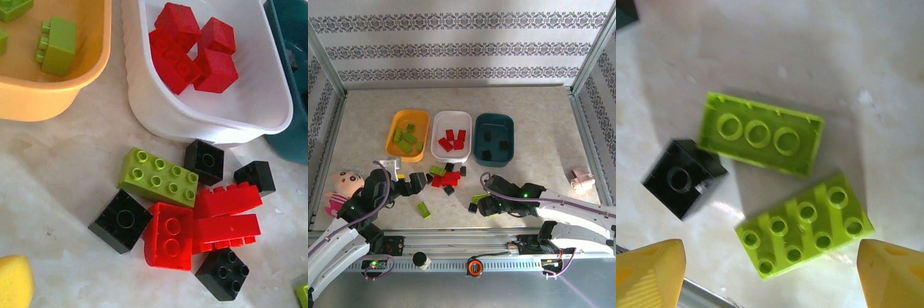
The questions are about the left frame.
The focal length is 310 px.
[request] My fingers vs the red brick @ column 169, row 235: how far apart, left to right? Tell me briefly.
[reply] Best guess: 1.2 cm to the left.
[request] Sideways adjustment for the lime eight-stud brick @ column 158, row 176? Answer in a sentence.
[reply] My estimate is 2.0 cm to the left.
[request] tcp to the red brick @ column 169, row 235 along the approach axis, how far
Answer in a sentence.
[reply] That'd be 11.4 cm.
